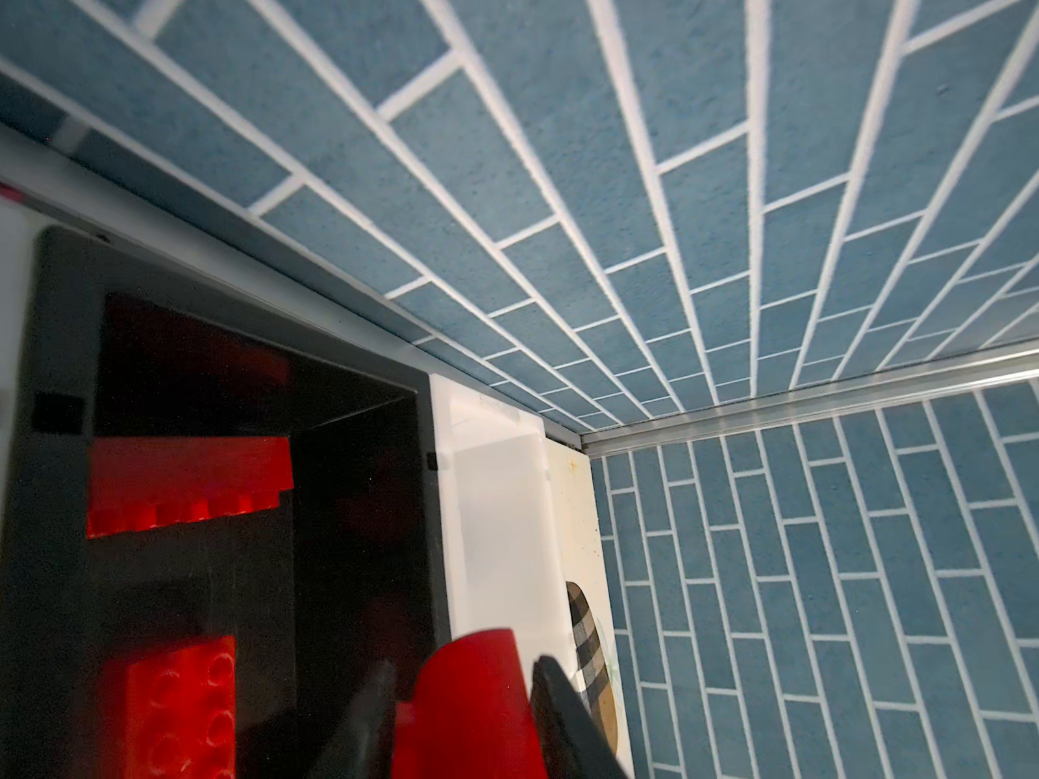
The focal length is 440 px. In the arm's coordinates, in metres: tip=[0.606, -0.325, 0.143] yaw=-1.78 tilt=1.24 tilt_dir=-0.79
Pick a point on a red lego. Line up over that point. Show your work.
Red lego: at (168, 693)
Spot straight below the gripper: (210, 658)
Offset right in the picture: about -0.010 m
Offset up in the picture: about -0.008 m
Picture right, in the arm's axes = (cos(yaw), sin(yaw)) = (cos(-1.78), sin(-1.78)) = (-0.208, -0.978)
Picture up, in the arm's axes = (-sin(yaw), cos(yaw)) = (0.978, -0.208)
Move = offset right * picture right + offset up * picture up = -0.010 * (-0.208, -0.978) + (-0.008) * (0.978, -0.208) = (-0.006, 0.011) m
New position = tip + move = (0.606, -0.325) + (-0.006, 0.011) = (0.600, -0.314) m
Distance to move = sqrt((-0.006)^2 + 0.011^2) = 0.013 m
Lined up already (within 0.02 m)? 0.013 < 0.02, so yes
